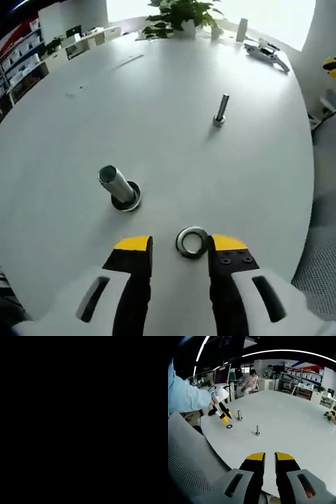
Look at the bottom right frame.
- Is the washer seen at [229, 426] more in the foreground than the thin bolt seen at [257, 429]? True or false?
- False
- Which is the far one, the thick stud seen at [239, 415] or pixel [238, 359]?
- Pixel [238, 359]
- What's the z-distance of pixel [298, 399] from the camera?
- 816 millimeters
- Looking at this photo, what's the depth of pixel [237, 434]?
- 385 millimeters
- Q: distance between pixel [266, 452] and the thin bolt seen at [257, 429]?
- 115 millimeters
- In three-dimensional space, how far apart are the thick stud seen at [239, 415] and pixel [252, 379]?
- 2299 millimeters
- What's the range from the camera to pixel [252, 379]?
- 2316 millimeters
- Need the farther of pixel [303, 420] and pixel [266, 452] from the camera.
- Pixel [303, 420]
